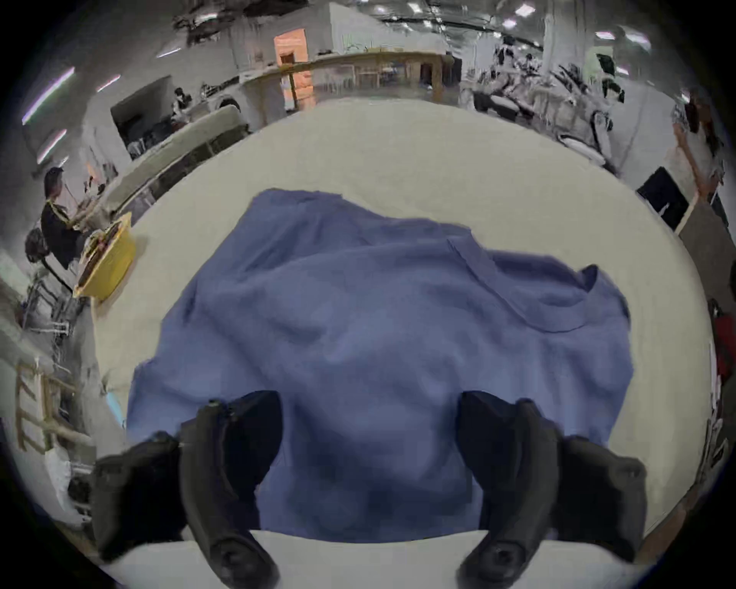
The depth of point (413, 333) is 144 mm.
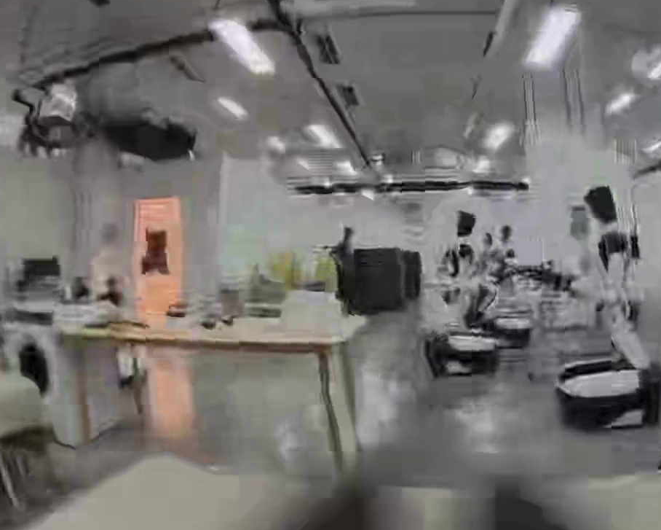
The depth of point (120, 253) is 7338 mm.
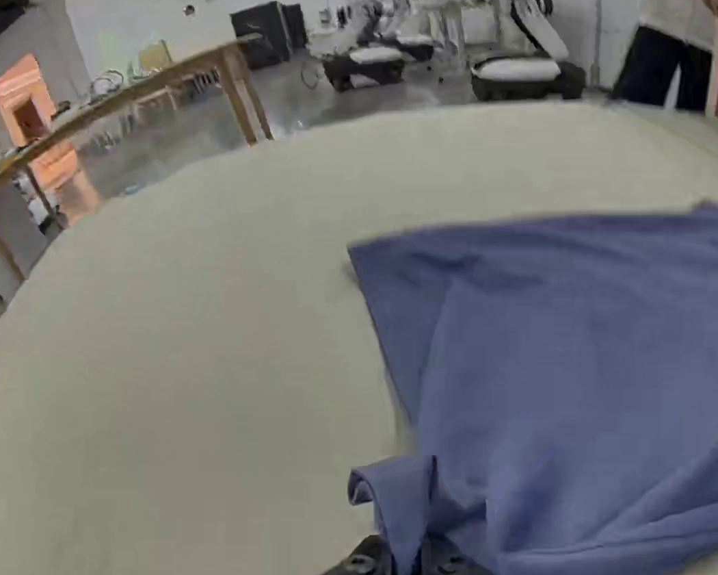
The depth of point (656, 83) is 982 mm.
